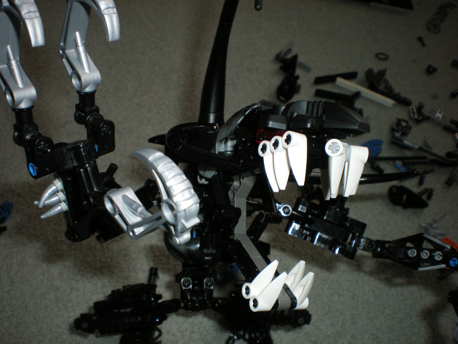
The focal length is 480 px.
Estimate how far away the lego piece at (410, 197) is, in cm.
54.6
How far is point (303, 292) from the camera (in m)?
0.229
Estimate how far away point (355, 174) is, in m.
0.199
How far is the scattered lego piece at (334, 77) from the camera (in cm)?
71.9
